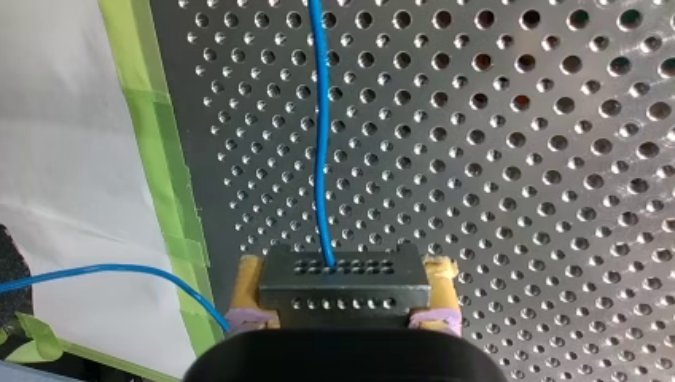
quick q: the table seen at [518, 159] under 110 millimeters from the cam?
No.
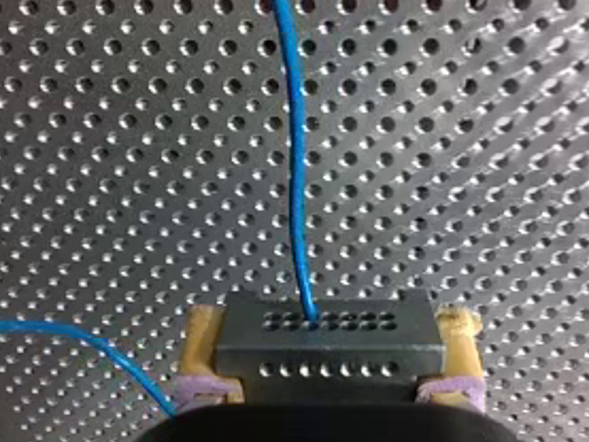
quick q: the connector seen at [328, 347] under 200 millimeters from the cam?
Yes.
